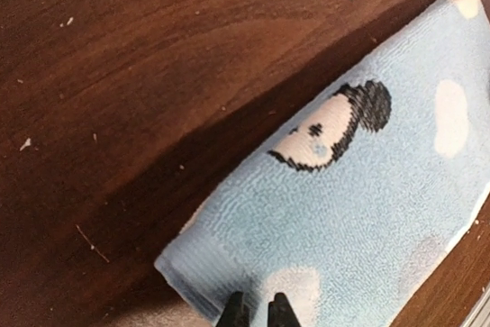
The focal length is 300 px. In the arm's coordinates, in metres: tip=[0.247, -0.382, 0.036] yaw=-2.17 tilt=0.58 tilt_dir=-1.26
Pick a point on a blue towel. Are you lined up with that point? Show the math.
Blue towel: at (339, 216)
Spot straight below the gripper: (248, 293)
Gap right in the image ≈ 0.039 m
Gap up in the image ≈ 0.026 m
Image right, in the arm's axes = (cos(yaw), sin(yaw)) = (cos(-2.17), sin(-2.17)) = (-0.564, -0.826)
Image up, in the arm's axes = (-sin(yaw), cos(yaw)) = (0.826, -0.564)
Move = gap right * image right + gap up * image up = 0.039 * (-0.564, -0.826) + 0.026 * (0.826, -0.564) = (-0.001, -0.047) m
Goal = tip + move = (0.247, -0.382) + (-0.001, -0.047) = (0.246, -0.429) m
Distance to move = sqrt((-0.001)^2 + (-0.047)^2) = 0.047 m
Lined up (within 0.02 m)? 0.047 >= 0.02, so no
